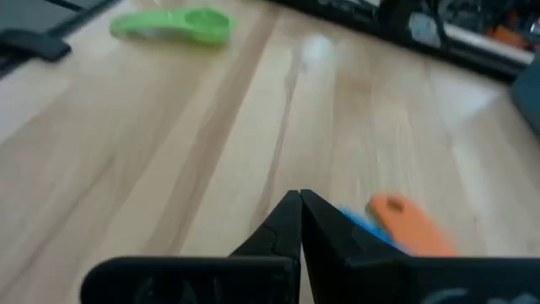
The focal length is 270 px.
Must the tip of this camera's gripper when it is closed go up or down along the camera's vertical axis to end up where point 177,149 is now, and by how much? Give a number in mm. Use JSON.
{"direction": "up", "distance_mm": 22}

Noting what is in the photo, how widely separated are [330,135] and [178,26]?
0.651ft

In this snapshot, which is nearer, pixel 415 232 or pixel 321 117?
pixel 415 232

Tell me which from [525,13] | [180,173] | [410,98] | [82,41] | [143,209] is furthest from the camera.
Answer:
[525,13]

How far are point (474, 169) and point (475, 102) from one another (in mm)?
147

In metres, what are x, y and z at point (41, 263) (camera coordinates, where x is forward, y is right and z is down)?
(0.147, -0.125, 0.059)

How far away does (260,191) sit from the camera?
0.682 ft

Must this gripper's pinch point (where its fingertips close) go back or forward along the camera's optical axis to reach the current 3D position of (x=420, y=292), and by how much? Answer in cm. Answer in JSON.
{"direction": "back", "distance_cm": 7.4}

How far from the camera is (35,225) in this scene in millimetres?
157

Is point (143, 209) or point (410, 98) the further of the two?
point (410, 98)

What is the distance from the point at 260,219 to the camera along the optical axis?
193 millimetres

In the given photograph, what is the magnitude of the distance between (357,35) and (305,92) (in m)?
0.196

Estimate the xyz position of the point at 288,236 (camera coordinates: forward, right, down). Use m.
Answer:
(0.067, 0.004, 0.020)

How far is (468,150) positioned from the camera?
0.306 m

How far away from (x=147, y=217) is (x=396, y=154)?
23.1cm

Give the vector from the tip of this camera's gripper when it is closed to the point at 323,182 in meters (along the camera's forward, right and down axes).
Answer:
(0.118, 0.033, 0.006)

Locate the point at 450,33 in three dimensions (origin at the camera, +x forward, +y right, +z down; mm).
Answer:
(475, 317, -212)

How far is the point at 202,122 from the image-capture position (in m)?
0.238

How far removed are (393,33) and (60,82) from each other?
1.429 feet

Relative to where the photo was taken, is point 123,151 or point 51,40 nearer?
point 123,151

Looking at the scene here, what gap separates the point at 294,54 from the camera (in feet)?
1.132

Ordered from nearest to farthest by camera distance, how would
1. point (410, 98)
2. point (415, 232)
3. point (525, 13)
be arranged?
1. point (415, 232)
2. point (410, 98)
3. point (525, 13)

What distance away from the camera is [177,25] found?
29.1 centimetres

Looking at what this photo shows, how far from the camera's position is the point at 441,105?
1.161 ft

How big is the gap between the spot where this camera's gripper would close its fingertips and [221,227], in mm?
91

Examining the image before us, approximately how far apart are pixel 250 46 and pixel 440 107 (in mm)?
254

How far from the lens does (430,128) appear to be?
314mm
